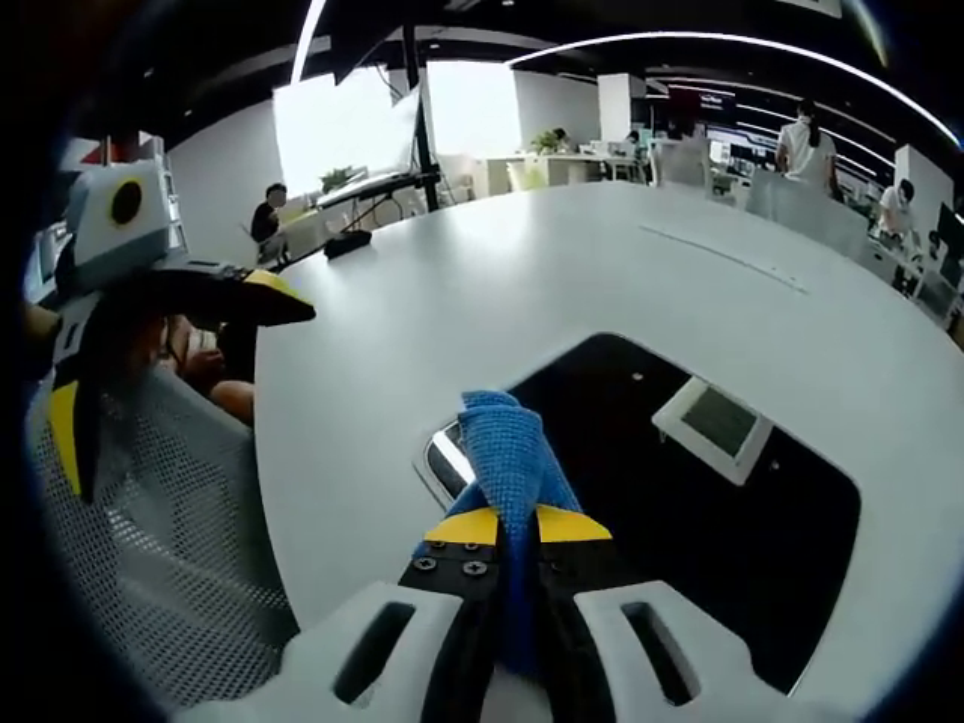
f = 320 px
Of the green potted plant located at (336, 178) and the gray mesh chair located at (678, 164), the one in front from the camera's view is the gray mesh chair.
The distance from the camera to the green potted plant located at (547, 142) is 367.4 cm.
